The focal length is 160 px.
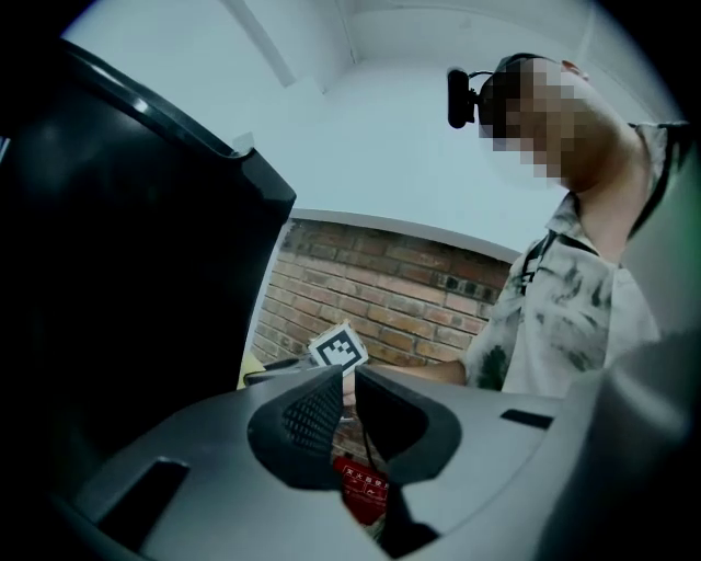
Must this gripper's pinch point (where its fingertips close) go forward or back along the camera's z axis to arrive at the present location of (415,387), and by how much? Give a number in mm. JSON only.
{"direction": "back", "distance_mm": 42}

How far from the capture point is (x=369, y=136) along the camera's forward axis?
1.805 feet

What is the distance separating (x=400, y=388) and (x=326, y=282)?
0.611 metres

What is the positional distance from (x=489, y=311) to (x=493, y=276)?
0.130m

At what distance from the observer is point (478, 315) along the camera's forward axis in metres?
0.490

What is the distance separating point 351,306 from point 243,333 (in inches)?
20.03

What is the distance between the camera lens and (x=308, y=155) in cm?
60.7

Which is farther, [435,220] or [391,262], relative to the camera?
[391,262]

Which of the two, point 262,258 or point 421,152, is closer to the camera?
point 262,258

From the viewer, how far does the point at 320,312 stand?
0.649 metres

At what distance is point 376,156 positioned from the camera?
52.9cm

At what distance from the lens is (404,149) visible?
0.506 m

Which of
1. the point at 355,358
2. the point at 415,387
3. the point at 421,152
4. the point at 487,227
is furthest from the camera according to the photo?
the point at 421,152

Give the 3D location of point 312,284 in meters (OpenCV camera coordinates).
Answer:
(-0.157, 0.020, 0.684)

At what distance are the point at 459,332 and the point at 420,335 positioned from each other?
141 mm

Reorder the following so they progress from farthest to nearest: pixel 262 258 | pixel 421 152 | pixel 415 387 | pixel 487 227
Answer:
pixel 421 152 → pixel 487 227 → pixel 262 258 → pixel 415 387

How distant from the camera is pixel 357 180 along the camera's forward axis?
0.524m

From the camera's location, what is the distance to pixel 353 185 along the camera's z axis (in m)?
0.523

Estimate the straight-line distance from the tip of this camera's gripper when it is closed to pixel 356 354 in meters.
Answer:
0.137

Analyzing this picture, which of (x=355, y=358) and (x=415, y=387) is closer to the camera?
(x=415, y=387)

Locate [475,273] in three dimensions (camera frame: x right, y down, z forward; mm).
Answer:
(459, -23, 516)

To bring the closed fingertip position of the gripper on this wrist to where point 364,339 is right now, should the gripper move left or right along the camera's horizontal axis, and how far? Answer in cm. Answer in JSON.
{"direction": "right", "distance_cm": 4.5}

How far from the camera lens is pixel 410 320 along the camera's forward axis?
0.554 m

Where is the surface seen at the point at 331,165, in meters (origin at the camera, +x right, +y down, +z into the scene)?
(-0.072, -0.444, 0.567)

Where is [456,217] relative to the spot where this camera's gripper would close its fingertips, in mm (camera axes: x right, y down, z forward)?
(304, -237, 309)

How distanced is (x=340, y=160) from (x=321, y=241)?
0.346m

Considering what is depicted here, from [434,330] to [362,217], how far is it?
460 mm
